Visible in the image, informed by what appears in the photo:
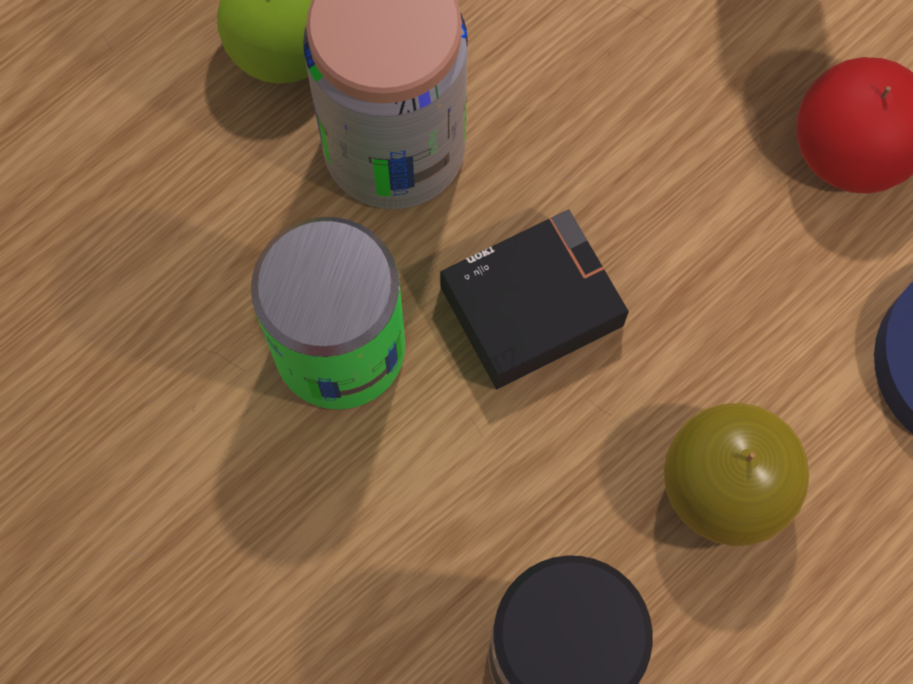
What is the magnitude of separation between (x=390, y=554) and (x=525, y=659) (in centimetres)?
14.5

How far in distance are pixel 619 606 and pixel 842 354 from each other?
0.239m

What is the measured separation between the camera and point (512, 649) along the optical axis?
0.678 metres

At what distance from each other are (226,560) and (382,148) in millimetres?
238

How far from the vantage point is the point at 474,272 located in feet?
2.694

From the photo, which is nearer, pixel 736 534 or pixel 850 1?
pixel 736 534

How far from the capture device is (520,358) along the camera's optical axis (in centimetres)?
80.6

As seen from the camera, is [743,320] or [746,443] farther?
[743,320]

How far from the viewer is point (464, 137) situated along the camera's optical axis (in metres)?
0.840

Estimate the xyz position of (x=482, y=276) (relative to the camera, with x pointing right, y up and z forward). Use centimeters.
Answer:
(1.5, 3.6, 82.0)

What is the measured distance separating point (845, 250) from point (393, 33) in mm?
302

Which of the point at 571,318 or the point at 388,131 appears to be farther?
the point at 571,318

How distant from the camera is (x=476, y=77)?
889mm

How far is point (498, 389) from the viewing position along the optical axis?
83.0 cm

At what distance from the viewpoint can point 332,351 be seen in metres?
0.724

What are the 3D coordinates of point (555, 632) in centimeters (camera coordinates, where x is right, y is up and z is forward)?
(4.6, -13.4, 68.1)

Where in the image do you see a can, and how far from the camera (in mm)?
[331,311], 727 mm

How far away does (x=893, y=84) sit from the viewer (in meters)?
0.811
